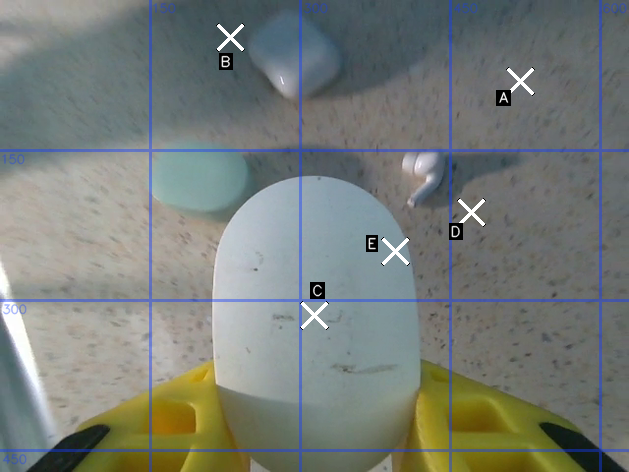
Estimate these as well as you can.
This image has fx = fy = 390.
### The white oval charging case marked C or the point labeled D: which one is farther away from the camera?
The point labeled D

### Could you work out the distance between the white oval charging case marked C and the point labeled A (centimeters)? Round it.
22 cm

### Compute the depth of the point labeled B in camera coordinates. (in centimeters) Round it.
27 cm

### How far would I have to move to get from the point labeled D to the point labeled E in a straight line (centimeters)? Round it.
14 cm

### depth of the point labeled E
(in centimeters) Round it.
8 cm

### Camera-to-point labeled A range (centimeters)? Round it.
22 cm

